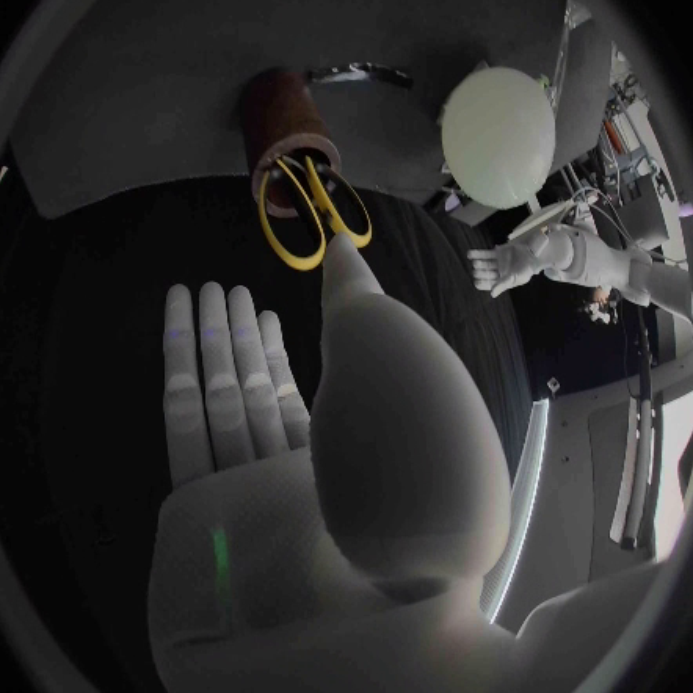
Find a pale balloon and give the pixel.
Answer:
[499,137]

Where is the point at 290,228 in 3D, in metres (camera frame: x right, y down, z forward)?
(-0.174, -0.303, 0.619)

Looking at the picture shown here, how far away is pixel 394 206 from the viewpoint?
3.345 ft

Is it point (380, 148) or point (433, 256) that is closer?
point (380, 148)

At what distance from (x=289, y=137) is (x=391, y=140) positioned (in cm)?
24.5

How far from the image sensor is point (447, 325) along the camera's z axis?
1.054 metres

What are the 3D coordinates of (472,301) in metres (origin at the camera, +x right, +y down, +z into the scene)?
(0.899, -0.252, 1.349)

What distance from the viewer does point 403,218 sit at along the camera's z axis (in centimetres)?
104.3

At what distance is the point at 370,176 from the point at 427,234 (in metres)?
0.957

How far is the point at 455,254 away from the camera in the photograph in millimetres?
1352

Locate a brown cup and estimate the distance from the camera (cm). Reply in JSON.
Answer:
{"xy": [283, 113], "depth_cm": 13.6}

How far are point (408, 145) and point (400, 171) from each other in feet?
0.212

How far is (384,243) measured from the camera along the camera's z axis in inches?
34.37

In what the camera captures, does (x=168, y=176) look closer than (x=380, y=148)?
Yes

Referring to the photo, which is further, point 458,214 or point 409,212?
point 409,212

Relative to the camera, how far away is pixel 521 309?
2.077 m

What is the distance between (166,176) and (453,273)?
143.5 cm

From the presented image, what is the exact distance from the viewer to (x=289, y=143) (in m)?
0.134

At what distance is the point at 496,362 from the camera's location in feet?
4.706
